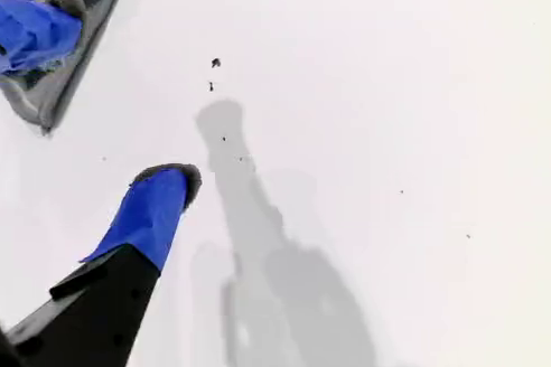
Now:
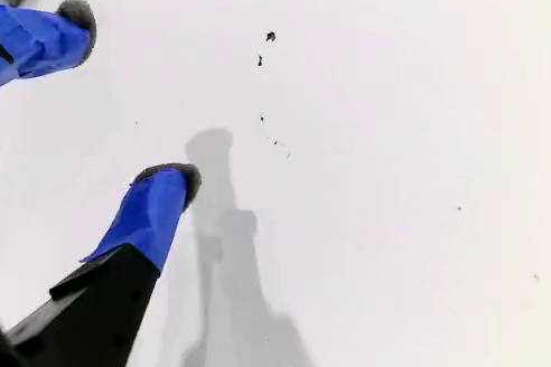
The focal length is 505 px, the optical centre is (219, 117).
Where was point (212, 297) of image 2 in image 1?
[228, 310]
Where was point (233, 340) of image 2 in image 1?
[253, 344]
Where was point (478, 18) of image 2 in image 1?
[406, 46]
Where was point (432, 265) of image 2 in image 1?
[405, 253]
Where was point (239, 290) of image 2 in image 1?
[250, 301]
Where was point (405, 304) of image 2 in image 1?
[389, 288]
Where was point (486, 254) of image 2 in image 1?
[444, 238]
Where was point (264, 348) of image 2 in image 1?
[281, 346]
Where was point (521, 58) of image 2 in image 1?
[444, 76]
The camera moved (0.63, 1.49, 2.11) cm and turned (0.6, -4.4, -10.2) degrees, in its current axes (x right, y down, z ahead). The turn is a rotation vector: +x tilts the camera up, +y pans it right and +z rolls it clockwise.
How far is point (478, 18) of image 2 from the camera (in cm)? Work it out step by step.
Same point in image 1: (406, 46)
Lens distortion: small
Without the rotation = (406, 46) rotated by (-0.6, 4.4, 10.2) degrees = (461, 88)
Shift in y = 88 - 18 = 70 px
Pixels from centre = 88 - 117 = -29 px
Depth = (focal length * move down - pixels from centre * move ahead) / shift = (505 * 1.49 - (-29) * 2.11) / 70 = (752.45 - (-61.19)) / 70 = 813.64 / 70 = 11.6 cm
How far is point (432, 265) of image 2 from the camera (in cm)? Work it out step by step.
Same point in image 1: (405, 253)
Lens distortion: small
Without the rotation = (405, 253) rotated by (-0.6, 4.4, 10.2) degrees = (422, 298)
Shift in y = 298 - 265 = 33 px
Pixels from centre = 298 - 117 = 181 px
Depth = (focal length * move down - pixels from centre * move ahead) / shift = (505 * 1.49 - 181 * 2.11) / 33 = (752.45 - 381.91) / 33 = 370.54 / 33 = 11.2 cm
